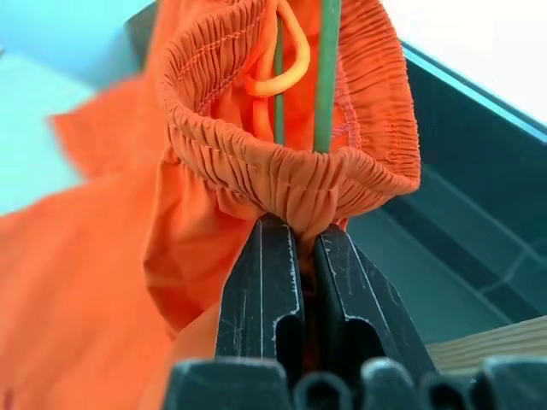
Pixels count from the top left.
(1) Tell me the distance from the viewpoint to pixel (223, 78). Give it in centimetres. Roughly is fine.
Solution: Close to 11 cm.
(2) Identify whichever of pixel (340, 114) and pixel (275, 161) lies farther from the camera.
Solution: Pixel (340, 114).
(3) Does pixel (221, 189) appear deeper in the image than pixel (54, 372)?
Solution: No.
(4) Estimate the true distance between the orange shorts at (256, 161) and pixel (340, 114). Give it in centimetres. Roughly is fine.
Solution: My estimate is 8 cm.
